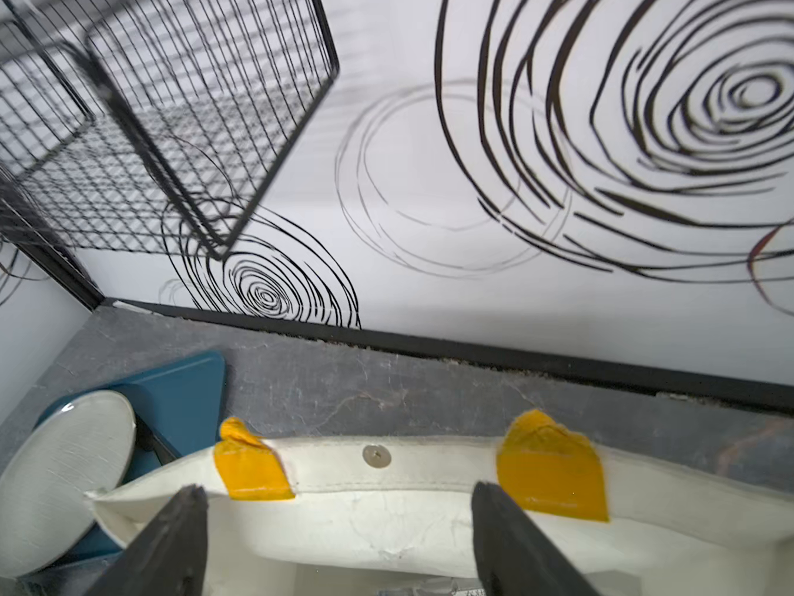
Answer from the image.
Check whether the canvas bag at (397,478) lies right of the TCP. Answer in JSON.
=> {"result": true}
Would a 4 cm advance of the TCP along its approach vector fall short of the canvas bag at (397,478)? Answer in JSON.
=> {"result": true}
